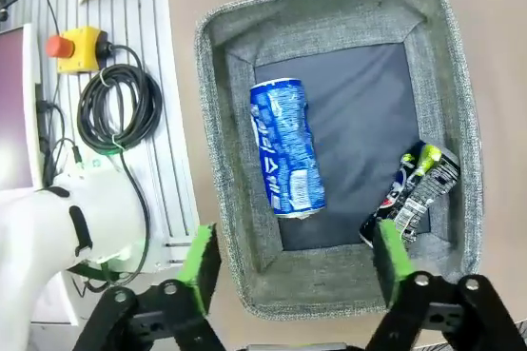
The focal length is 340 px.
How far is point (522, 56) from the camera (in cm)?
31.8
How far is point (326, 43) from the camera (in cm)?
34.0
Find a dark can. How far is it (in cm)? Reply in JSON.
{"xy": [419, 191], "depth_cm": 29.2}
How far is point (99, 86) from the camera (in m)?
0.524
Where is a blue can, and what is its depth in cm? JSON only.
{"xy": [285, 147], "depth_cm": 31.2}
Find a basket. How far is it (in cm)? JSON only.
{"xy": [210, 120], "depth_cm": 28.8}
